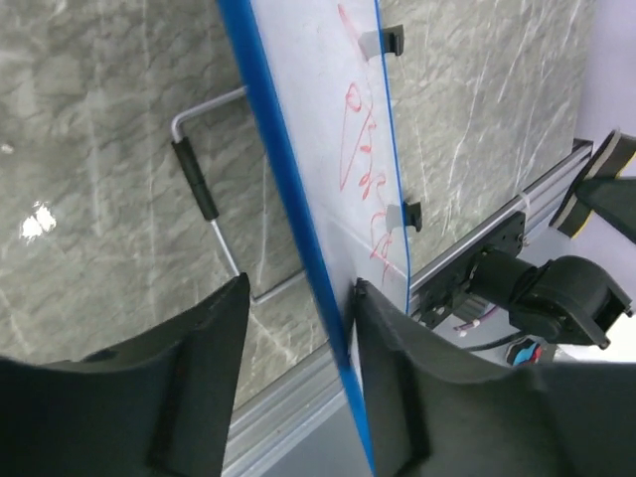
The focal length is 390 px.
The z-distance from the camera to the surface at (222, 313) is 10.7 centimetres.
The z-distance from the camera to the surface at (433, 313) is 46.4 centimetres.
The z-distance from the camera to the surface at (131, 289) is 24.3 centimetres.
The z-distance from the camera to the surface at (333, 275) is 12.1 centimetres.
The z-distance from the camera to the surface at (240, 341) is 13.4 centimetres.
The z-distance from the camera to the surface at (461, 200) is 42.9 centimetres.
